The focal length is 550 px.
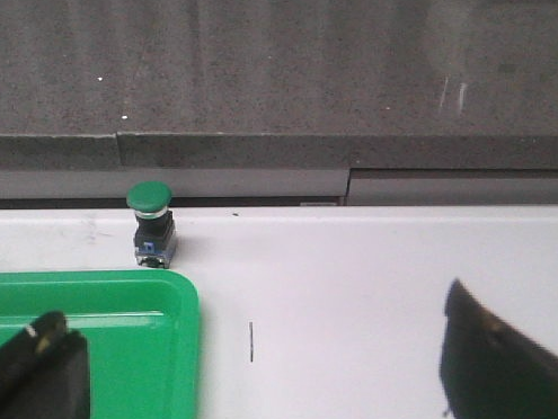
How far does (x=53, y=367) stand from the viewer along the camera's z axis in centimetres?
10.0

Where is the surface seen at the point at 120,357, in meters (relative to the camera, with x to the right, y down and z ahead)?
(-0.125, 0.116, 0.435)

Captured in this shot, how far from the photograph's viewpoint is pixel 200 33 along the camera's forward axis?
68.7 cm

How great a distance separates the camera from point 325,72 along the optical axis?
24.33 inches

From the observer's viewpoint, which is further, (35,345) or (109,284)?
(109,284)

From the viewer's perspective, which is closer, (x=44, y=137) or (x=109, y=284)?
(x=109, y=284)

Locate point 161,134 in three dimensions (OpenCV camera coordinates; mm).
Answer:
(-109, -70, 510)

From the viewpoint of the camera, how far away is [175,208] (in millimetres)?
575

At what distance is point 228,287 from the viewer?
19.56 inches

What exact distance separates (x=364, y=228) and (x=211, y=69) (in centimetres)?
24.3

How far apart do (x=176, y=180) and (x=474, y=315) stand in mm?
477

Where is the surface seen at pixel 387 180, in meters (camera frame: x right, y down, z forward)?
(0.111, -0.030, 0.578)

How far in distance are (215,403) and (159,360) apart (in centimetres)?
5.8

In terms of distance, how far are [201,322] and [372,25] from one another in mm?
461

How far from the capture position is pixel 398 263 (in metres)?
0.53

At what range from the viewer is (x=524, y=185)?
592 mm

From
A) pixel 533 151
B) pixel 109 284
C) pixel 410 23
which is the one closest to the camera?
pixel 109 284

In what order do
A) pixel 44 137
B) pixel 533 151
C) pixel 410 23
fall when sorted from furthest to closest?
pixel 410 23 > pixel 533 151 > pixel 44 137

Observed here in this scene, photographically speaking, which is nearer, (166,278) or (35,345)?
(35,345)

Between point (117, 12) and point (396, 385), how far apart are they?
580mm

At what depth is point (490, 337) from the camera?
97 mm

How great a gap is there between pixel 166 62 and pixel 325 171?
226mm

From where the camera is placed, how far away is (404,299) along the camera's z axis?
0.50m
